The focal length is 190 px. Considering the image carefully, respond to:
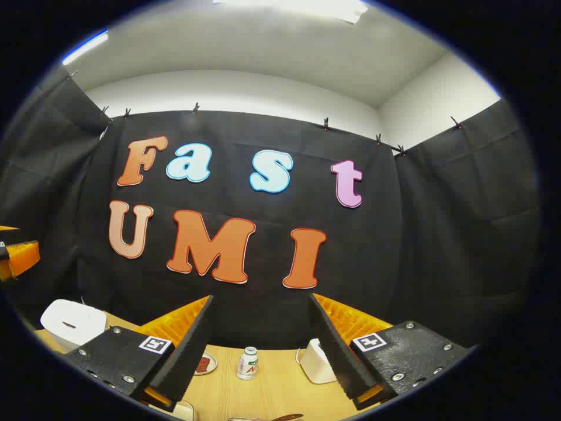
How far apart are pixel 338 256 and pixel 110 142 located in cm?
140.0

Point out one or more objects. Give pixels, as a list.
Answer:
- small white bottle [248,363]

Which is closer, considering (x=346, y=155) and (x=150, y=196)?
(x=150, y=196)

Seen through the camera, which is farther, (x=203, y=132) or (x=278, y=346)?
(x=203, y=132)

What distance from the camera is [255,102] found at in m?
1.499

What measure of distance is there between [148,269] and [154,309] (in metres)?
0.233

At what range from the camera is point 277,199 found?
2.736 feet

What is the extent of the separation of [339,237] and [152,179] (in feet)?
3.082

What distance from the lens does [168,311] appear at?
24.52 inches

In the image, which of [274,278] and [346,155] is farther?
[346,155]

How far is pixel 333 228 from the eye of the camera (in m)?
0.850

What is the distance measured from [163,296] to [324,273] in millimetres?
745

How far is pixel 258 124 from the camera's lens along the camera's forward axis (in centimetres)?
92.9

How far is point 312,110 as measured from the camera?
162.9 centimetres

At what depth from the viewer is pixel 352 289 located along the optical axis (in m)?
0.780

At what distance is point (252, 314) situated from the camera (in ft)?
2.267

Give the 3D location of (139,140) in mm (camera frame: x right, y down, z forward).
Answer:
(-750, -443, 735)

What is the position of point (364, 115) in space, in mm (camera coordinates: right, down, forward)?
(1040, -1277, 1802)
